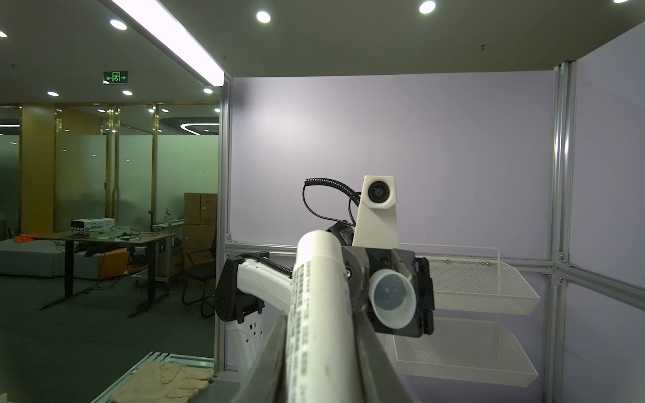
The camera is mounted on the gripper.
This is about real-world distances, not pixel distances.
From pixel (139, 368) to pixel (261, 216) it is 59.9 cm.
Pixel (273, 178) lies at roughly 77.5 cm from the camera.
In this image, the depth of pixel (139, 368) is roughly 73.1 cm.
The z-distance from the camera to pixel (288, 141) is 76.8 cm.
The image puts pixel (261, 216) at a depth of 78.0 cm.
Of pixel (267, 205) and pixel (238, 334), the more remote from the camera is pixel (267, 205).
